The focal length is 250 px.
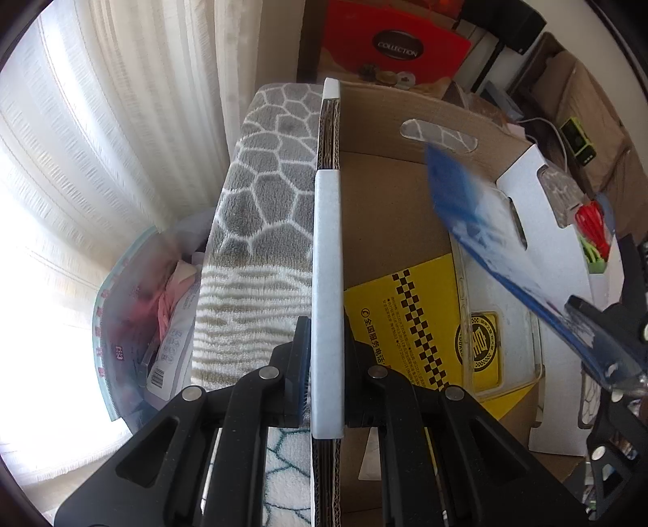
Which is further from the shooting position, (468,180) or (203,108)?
(203,108)

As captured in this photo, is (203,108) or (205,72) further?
(203,108)

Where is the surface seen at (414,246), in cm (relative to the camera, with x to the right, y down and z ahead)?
(5.8, -0.9, 14.9)

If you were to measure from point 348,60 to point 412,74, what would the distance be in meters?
0.158

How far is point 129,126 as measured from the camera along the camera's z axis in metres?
0.184

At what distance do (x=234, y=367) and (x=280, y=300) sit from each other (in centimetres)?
4.4

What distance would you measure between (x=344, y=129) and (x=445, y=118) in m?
0.073

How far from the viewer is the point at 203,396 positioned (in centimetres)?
6.4

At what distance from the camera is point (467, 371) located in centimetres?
12.2

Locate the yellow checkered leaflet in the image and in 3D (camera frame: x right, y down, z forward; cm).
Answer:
(401,316), at (4.4, 3.1, 13.1)

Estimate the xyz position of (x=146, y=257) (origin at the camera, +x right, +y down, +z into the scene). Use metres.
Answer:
(-0.272, -0.006, 0.316)

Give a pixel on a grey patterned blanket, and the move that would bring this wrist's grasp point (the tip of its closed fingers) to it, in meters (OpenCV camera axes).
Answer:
(263, 178), offset (-0.039, -0.089, 0.027)

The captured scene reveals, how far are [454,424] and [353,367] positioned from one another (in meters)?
0.039

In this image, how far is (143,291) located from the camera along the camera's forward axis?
353 millimetres

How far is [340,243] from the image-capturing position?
0.258 ft

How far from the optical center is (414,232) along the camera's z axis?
15.3 centimetres

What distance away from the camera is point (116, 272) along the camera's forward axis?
0.257 metres

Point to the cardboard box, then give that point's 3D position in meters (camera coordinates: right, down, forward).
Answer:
[389, 195], at (0.046, -0.045, 0.162)

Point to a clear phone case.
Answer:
(502, 308)

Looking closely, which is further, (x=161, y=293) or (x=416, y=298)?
(x=161, y=293)

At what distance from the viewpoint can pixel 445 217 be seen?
159 mm
